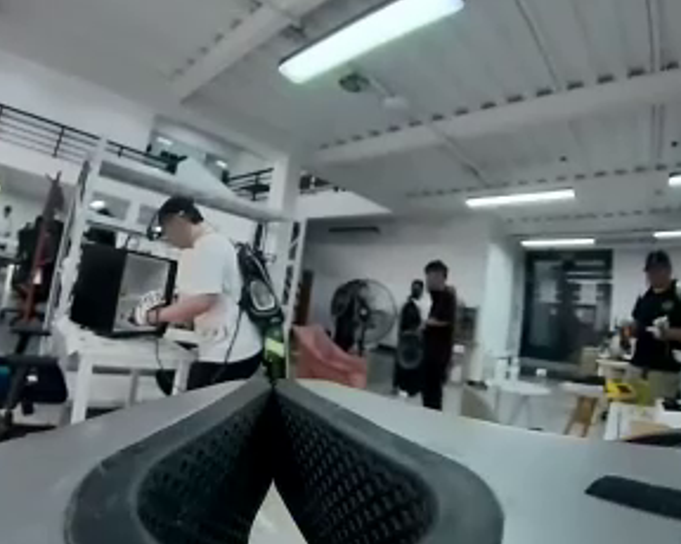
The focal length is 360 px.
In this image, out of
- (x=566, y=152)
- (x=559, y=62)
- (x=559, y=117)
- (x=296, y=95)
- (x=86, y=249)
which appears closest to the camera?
(x=86, y=249)

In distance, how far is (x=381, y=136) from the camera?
11.186 ft

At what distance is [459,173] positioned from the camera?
4294mm

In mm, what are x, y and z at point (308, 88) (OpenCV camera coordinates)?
(-221, -1511, 2704)

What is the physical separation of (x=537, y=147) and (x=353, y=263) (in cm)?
318.5

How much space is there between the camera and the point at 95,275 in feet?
5.118

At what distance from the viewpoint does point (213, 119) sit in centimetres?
293.0

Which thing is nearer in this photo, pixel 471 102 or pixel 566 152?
pixel 471 102

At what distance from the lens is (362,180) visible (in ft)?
14.925

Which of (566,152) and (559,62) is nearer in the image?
(559,62)

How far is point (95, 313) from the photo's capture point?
5.066ft

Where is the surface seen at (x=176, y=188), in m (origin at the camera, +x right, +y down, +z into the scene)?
(-1.238, -0.621, 2.455)

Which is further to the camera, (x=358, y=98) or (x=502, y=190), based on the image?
(x=502, y=190)

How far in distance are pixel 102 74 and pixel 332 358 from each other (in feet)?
10.575

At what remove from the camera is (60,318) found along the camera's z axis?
1.649 m

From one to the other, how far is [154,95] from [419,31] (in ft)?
7.253

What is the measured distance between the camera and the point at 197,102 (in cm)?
278.9

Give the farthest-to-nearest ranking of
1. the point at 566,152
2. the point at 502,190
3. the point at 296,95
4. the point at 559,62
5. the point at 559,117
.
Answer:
1. the point at 502,190
2. the point at 566,152
3. the point at 296,95
4. the point at 559,117
5. the point at 559,62

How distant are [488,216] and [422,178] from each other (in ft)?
4.652

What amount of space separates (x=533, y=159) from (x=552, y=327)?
368.7 cm

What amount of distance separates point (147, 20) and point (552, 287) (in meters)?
6.952

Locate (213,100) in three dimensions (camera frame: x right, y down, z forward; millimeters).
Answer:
(-1135, -1583, 2894)

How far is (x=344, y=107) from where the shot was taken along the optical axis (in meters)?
2.970
